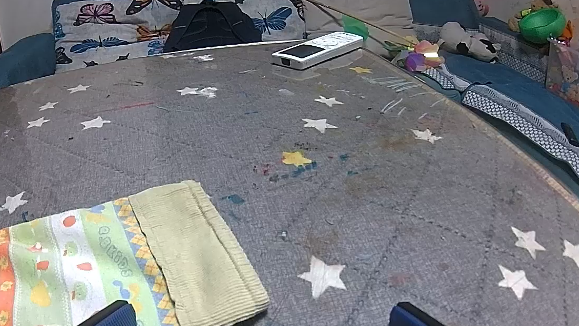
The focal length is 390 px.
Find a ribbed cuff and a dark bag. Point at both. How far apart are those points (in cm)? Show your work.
Ribbed cuff: pixel (204, 254), depth ≈ 19.1 cm
Dark bag: pixel (209, 26), depth ≈ 146.0 cm
Difference in the image plane ≈ 82.2 cm
Depth difference = 146.0 − 19.1 = 126.9 cm
Straight-line distance = √(difference in the image plane² + depth difference²) = √(82.2² + 126.9²) = 151.2 cm
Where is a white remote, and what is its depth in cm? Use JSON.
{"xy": [317, 49], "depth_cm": 47.4}
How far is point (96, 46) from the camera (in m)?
1.52
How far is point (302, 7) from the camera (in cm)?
166.7
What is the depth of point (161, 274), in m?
0.18
